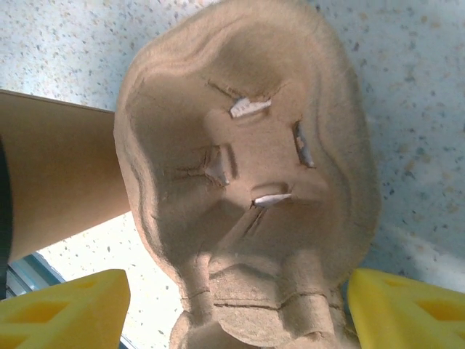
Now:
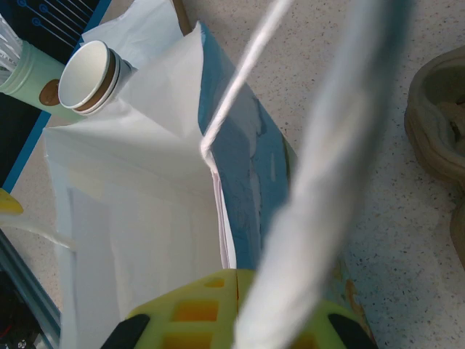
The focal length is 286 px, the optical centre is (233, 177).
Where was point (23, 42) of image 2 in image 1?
out of view
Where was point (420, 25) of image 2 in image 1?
out of view
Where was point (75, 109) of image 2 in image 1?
out of view
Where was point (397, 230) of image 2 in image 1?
out of view
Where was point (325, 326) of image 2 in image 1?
on the gripper
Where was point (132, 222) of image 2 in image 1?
out of view
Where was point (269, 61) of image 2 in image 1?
out of view
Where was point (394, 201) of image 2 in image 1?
out of view
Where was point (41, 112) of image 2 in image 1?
out of view
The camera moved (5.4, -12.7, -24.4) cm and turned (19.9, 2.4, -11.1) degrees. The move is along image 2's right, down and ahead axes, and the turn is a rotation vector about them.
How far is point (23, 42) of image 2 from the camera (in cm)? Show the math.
In image 1: out of view, so can't triangulate
Depth by eye ≈ 50.2 cm
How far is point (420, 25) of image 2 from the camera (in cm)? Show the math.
In image 1: out of view, so can't triangulate
Depth by eye ≈ 34.1 cm
